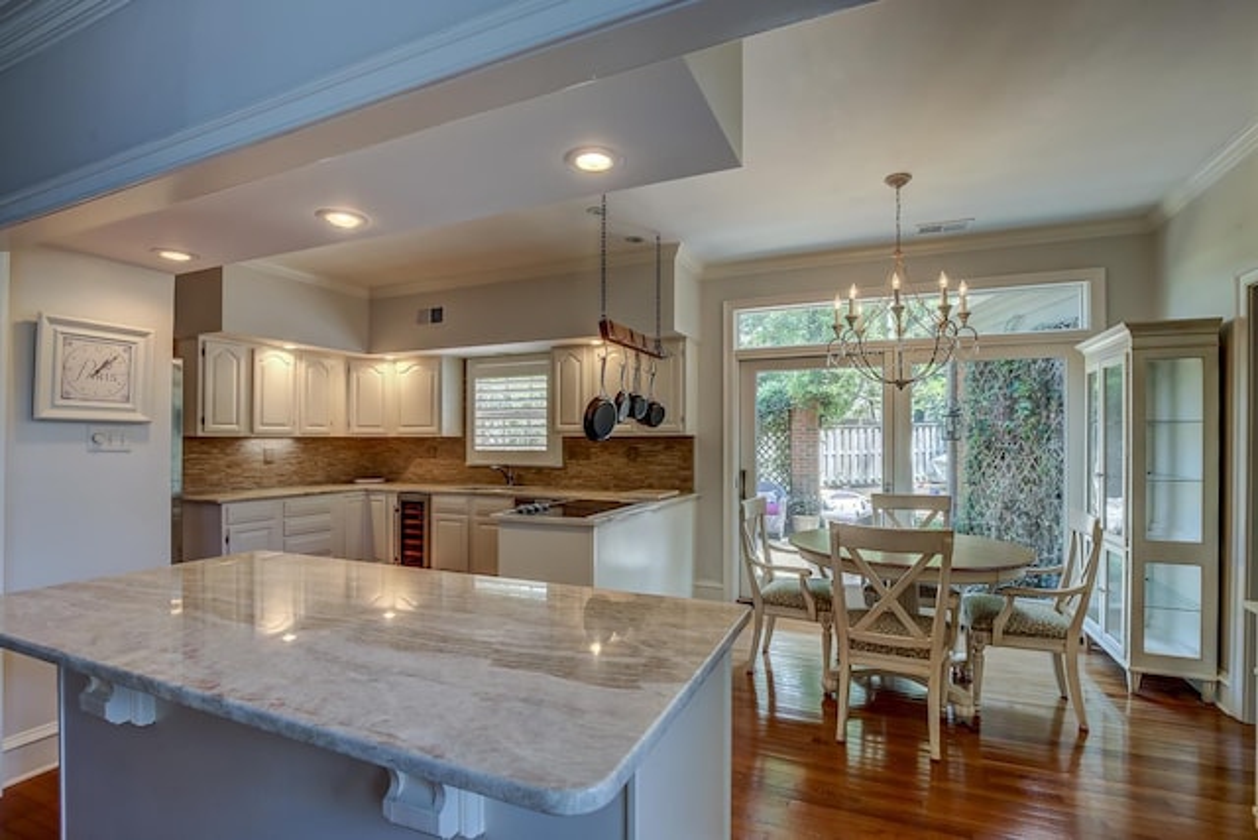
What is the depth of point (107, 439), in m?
2.61
